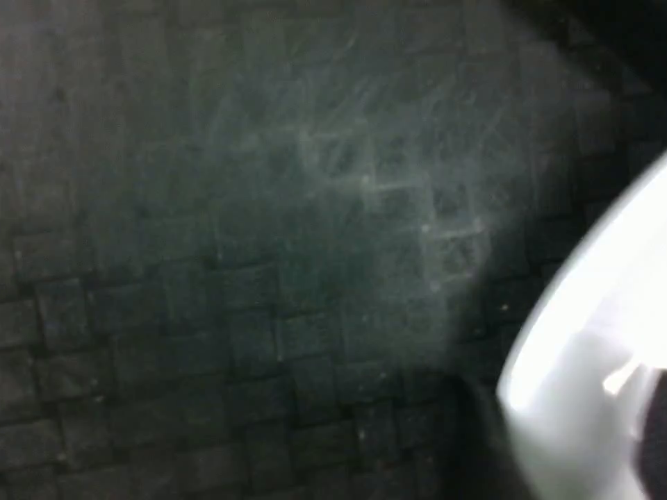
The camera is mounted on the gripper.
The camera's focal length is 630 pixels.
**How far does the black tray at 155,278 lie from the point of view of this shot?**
10.7 centimeters

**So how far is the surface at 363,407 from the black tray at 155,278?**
4.3 centimeters

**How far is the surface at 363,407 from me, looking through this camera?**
11.4 centimeters

